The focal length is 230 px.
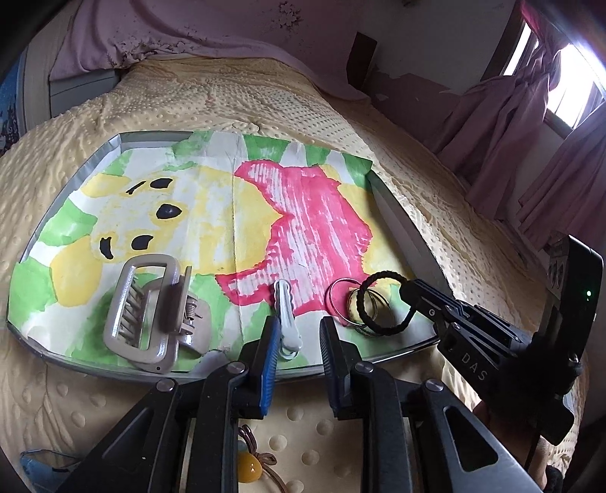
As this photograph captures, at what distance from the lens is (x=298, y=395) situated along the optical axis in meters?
0.126

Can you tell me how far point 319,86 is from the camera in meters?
0.918

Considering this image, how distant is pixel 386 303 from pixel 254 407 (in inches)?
6.19

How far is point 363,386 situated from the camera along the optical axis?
0.233ft

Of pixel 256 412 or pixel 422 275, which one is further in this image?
pixel 422 275

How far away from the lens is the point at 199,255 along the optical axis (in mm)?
161

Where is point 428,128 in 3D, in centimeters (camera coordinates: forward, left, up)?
(86.7, -63.1, 65.9)

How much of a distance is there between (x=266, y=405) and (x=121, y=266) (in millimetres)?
141

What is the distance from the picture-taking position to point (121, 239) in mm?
144

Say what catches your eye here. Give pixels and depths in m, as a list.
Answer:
- white clip (286, 319): 0.148 m
- tray (409, 235): 0.243 m
- painted paper (212, 205): 0.199 m

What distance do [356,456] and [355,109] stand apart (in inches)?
50.99

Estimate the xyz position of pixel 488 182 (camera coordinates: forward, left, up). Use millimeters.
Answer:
(578, -661, 285)

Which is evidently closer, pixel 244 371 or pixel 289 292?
pixel 244 371

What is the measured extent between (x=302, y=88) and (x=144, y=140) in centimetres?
72.4

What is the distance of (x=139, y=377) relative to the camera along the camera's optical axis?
75 millimetres

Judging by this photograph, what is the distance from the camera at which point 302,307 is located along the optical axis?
16.3 centimetres

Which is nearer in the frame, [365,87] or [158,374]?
[158,374]

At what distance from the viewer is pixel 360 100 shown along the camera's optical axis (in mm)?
1037
